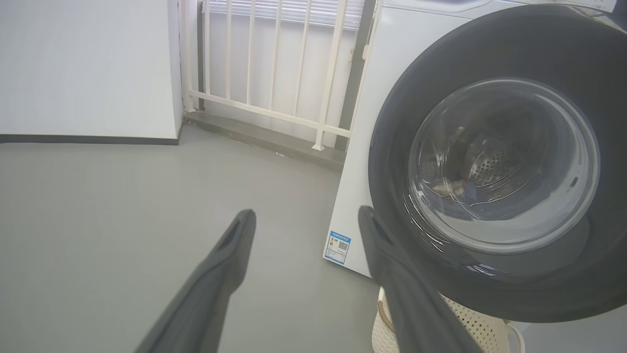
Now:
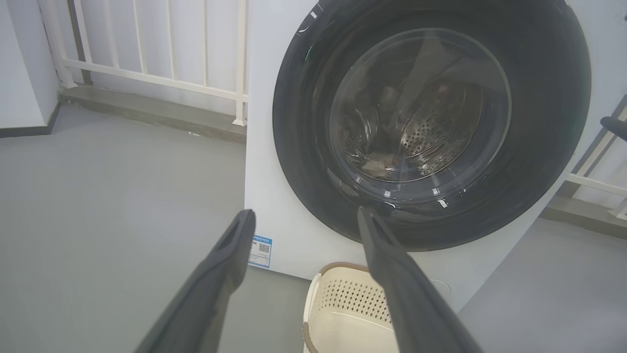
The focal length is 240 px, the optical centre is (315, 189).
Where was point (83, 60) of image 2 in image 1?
[203, 91]
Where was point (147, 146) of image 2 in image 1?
[243, 161]
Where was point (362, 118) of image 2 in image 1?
[434, 148]
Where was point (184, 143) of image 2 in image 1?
[271, 161]
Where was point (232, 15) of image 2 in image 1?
[324, 62]
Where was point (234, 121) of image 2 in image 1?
[313, 146]
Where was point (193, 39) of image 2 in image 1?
[290, 80]
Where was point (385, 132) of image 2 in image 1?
[457, 161]
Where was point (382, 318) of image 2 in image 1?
hidden
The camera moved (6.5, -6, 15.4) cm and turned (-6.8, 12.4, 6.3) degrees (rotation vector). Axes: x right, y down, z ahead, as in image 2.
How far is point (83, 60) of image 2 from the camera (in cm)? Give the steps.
Same point in image 1: (203, 91)
Lens distortion: too large to triangulate
Depth by eye ≈ 123.7 cm
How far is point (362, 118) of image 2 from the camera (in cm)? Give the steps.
Same point in image 1: (434, 148)
Lens distortion: small
With the camera's turn undone = (434, 148) rotated by (6.8, -12.4, -6.3) degrees = (371, 113)
Disparity in x = 371 - 362 = 9 px, too small to triangulate
Depth by eye ≈ 43.5 cm
